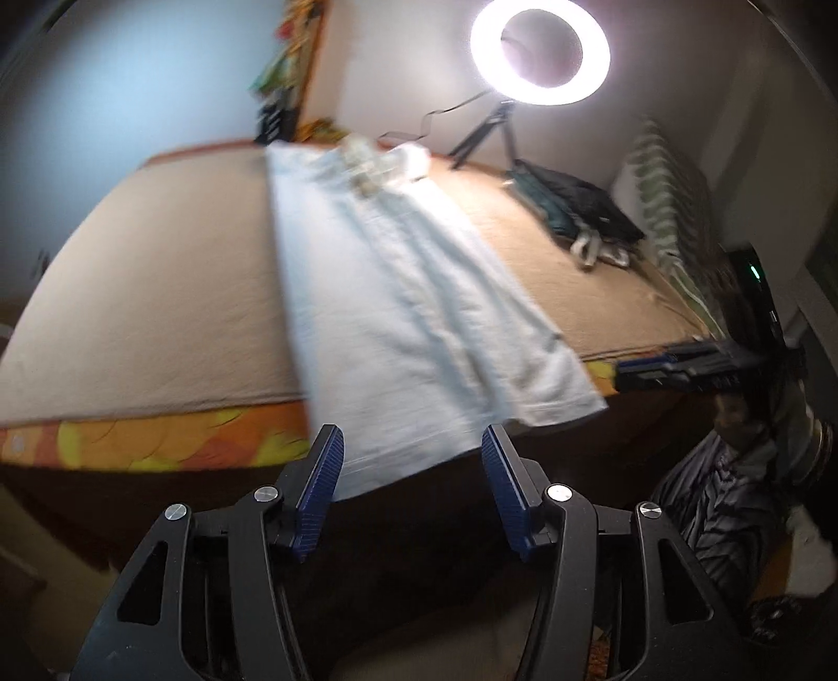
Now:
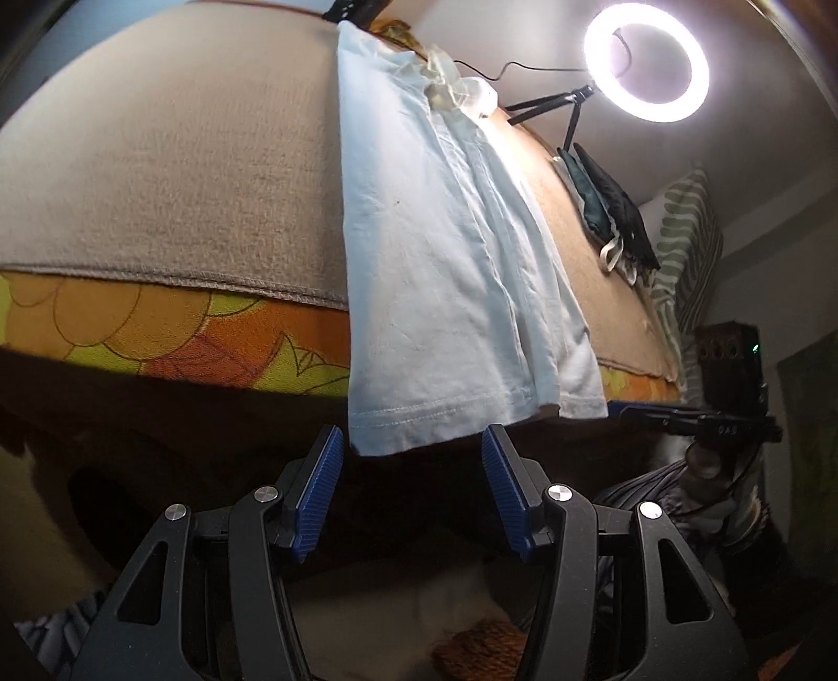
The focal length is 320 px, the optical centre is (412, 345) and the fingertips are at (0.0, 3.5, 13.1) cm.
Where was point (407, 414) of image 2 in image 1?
[365, 462]
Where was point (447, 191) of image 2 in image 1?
[378, 273]
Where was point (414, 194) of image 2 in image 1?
[346, 289]
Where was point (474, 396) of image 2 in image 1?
[428, 435]
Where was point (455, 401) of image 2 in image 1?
[410, 442]
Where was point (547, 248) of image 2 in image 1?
[498, 278]
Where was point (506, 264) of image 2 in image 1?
[451, 311]
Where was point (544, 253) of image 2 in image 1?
[492, 285]
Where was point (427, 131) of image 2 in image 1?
[356, 223]
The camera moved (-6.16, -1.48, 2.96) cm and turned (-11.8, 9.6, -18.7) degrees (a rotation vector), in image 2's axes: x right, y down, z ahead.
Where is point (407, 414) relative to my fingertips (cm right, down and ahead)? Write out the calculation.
Same point in image 1: (365, 462)
Lens distortion: small
Without the rotation = (365, 462) rotated by (11.8, -9.6, 18.7) degrees = (288, 367)
Parallax in x = 288 − 407 = -119 px
Pixels from centre = 288 − 412 = -124 px
Depth = (focal length × move right − pixels from centre × move ahead) / parallax = (320 × (-6.16) − (-124) × 2.96) / (-119) = (-1971.2 − (-367.04)) / (-119) = -1604.16 / (-119) = 13.5 cm
Right of the camera = (x − centre x) × depth / focal length = (407 − 412) × 13.5 / 320 = -0.2 cm
Down from the camera = (y − centre y) × depth / focal length = (414 − 345) × 13.5 / 320 = 2.9 cm
Offset = (right, down, depth) − fingertips = (-0.2, 2.9, 13.5) − (0.0, 3.5, 13.1) = (-0.2, -0.6, 0.4) cm
Between the fingers? yes
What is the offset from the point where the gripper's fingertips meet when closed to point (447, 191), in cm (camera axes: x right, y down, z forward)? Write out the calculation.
Same point in image 1: (378, 273)
Lens distortion: small
Without the rotation = (378, 273) rotated by (11.8, -9.6, 18.7) degrees = (358, 180)
Parallax in x = 358 − 447 = -89 px
Pixels from centre = 358 − 412 = -54 px
Depth = (focal length × move right − pixels from centre × move ahead) / parallax = (320 × (-6.16) − (-54) × 2.96) / (-89) = (-1971.2 − (-159.84)) / (-89) = -1811.36 / (-89) = 20.4 cm
Right of the camera ≈ 2.4 cm
Down from the camera ≈ -10.8 cm
Offset = (right, down, depth) − fingertips = (2.4, -10.8, 20.4) − (0.0, 3.5, 13.1) = (2.4, -14.3, 7.3) cm
Between the fingers? no
